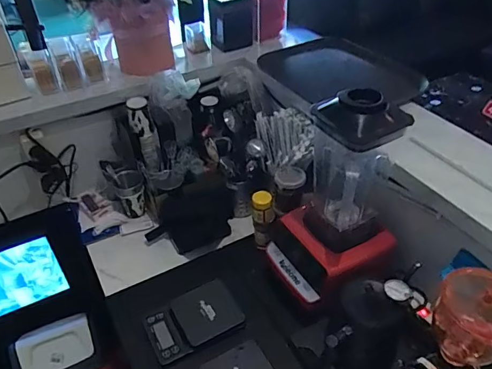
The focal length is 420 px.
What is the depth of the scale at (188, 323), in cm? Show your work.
Endpoints: (150, 343), (234, 299)
Actual span ≈ 20.2 cm
Span in the image = √((234 − 150)² + (343 − 299)²) = 95 px
Depth = focal length × actual span / span in the image = 420 × 20.2 / 95 = 89.3 cm
